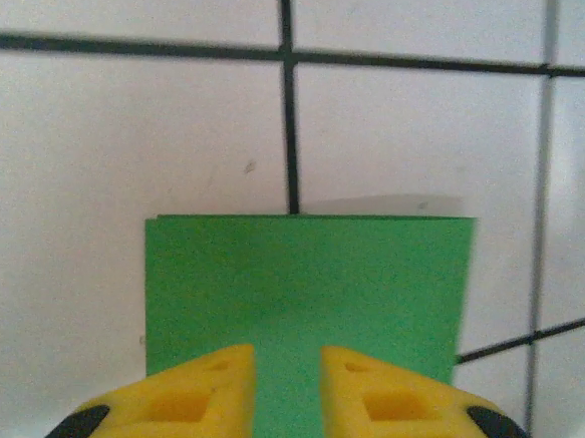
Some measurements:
Input: Is the camera more than 6 centimetres away from the sheet at [307, 278]? Return a boolean.
Output: true
Input: Ranking point [503, 432] and point [246, 108] by distance from the camera, which comes out farther?
Output: point [246, 108]
Input: depth from camera for point [341, 86]
Roughly is fine. Spell it out.
Output: eleven centimetres
Input: Point [393, 398] vs point [492, 61], which is nearer the lens?
Output: point [393, 398]
Input: What's the length of the vector from point [341, 86] to the sheet at [307, 278]? Roughly is fine. Spell it out.
Output: five centimetres
